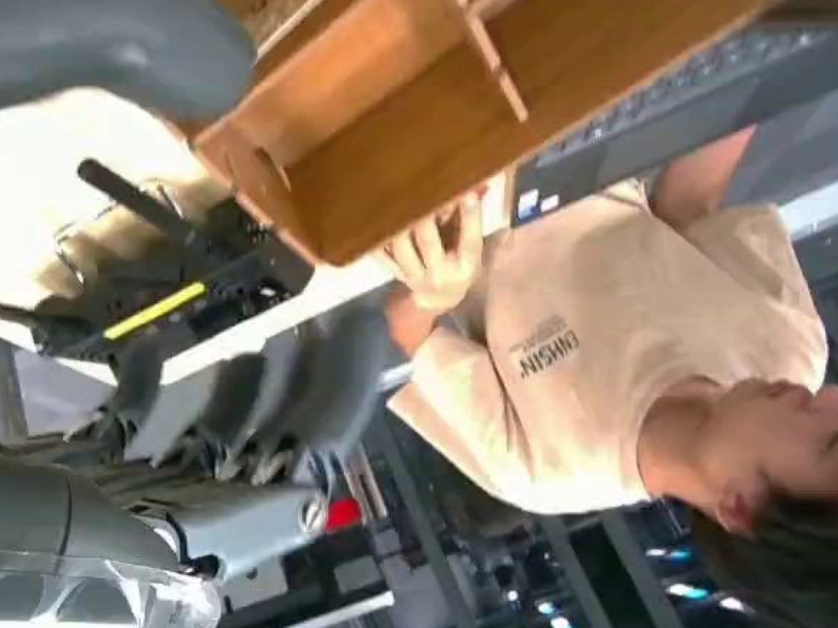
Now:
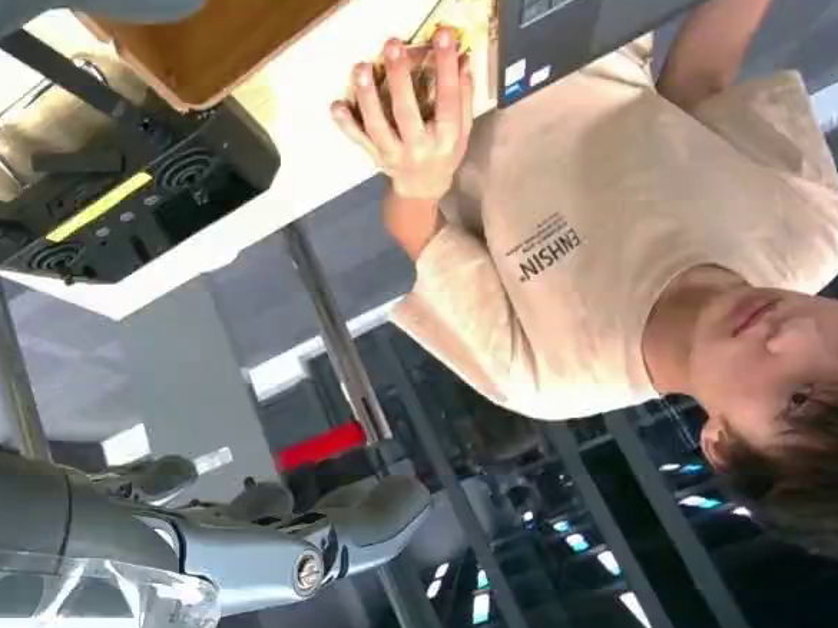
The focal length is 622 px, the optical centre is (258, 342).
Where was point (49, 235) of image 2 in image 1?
[107, 332]
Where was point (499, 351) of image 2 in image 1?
[495, 442]
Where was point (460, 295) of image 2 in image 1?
[458, 387]
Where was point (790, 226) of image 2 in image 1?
[770, 346]
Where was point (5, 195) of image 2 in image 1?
[68, 292]
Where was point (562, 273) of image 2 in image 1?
[560, 373]
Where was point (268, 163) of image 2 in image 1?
[305, 274]
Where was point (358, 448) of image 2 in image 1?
[353, 524]
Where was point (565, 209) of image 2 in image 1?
[564, 312]
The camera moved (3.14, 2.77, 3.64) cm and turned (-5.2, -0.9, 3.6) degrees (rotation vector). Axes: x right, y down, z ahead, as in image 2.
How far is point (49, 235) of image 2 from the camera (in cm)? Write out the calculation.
In image 1: (107, 332)
Lens distortion: small
With the camera's turn undone = (107, 332) rotated by (5.2, 0.9, -3.6) degrees = (114, 285)
Parallax in x = 114 - 49 = 65 px
Pixels from centre = 114 - 258 = -144 px
Depth = (focal length × move right - pixels from centre × move ahead) / parallax = (622 × 3.14 - (-144) × 3.64) / 65 = (1953.08 - (-524.16)) / 65 = 2477.24 / 65 = 38.1 cm
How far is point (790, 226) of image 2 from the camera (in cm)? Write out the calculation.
In image 1: (770, 346)
Lens distortion: small
With the camera's turn undone = (770, 346) rotated by (5.2, 0.9, -3.6) degrees = (787, 256)
Parallax in y = 256 - 226 = 30 px
Pixels from centre = 256 - 342 = -86 px
Depth = (focal length × move down - pixels from centre × move ahead) / parallax = (622 × 2.77 - (-86) × 3.64) / 30 = (1722.94 - (-313.04)) / 30 = 2035.98 / 30 = 67.9 cm
